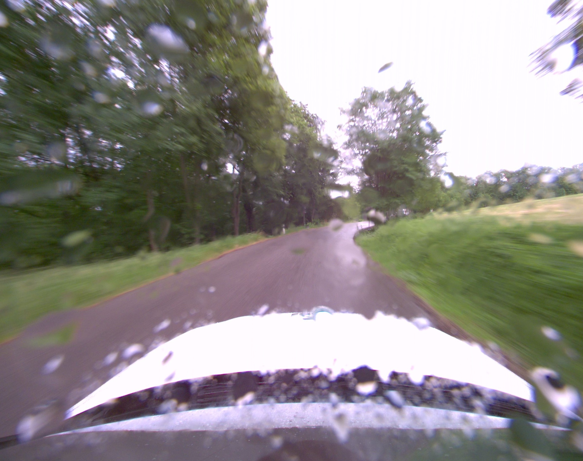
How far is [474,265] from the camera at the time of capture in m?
5.04

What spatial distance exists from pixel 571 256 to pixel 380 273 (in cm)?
379

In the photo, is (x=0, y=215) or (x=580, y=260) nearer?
(x=580, y=260)

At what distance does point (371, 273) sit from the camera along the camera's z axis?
6.91m

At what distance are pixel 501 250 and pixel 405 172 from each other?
1276cm

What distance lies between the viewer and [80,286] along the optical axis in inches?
203

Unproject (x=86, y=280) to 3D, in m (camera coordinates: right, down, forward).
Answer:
(-4.18, 1.01, 5.36)

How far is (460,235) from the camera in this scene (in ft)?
22.3

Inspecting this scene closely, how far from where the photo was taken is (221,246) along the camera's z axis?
12143 mm

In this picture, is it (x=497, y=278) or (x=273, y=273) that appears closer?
(x=497, y=278)

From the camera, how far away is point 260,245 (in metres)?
14.0

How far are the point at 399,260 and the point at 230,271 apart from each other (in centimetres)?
544

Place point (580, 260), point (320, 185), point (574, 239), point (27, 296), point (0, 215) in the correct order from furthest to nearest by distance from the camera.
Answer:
point (320, 185), point (0, 215), point (574, 239), point (27, 296), point (580, 260)

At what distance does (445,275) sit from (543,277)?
2.04 metres

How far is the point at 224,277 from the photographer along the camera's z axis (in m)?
6.56

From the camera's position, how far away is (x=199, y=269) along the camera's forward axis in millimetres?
7640

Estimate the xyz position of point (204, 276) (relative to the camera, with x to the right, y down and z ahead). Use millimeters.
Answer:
(-2255, 1191, 6644)

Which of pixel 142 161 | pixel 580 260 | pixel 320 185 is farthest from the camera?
pixel 320 185

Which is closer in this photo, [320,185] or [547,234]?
[547,234]

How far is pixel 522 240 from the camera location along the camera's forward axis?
16.6 ft

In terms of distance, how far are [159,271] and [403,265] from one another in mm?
7236

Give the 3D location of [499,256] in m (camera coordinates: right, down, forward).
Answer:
(4.25, 0.52, 4.71)

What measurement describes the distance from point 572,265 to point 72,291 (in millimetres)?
8974
